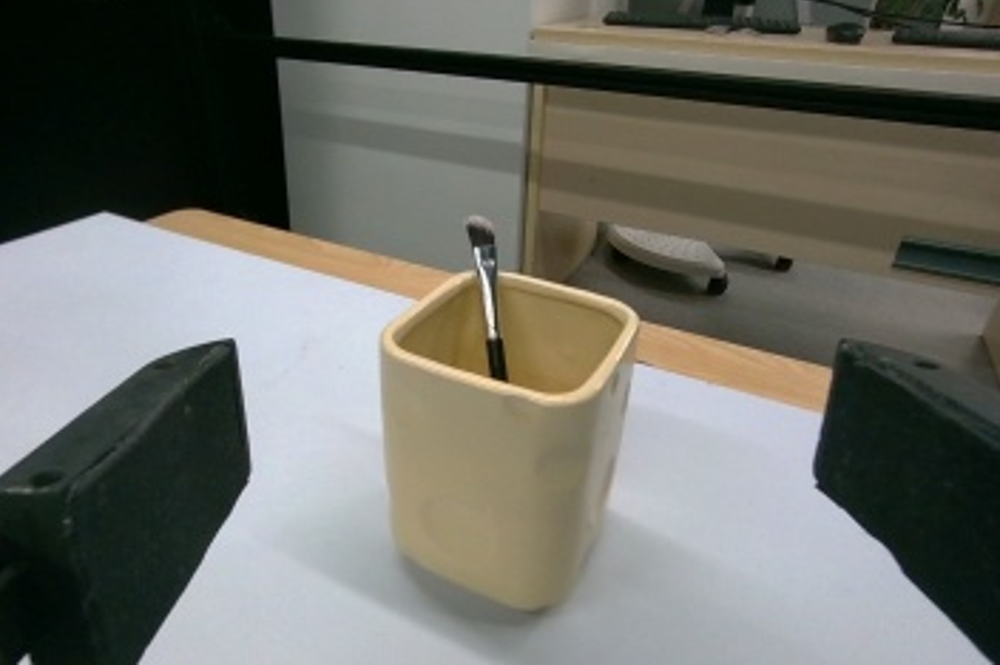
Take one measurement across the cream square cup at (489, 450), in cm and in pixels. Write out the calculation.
Physical size: about 12.6 cm
Opposite edges: (466, 585), (520, 277)
Size in pixels = sqrt((520 - 466)^2 + (585 - 277)^2) = 313 px
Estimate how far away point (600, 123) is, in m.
1.37
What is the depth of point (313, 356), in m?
0.41
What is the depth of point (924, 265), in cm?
118.3
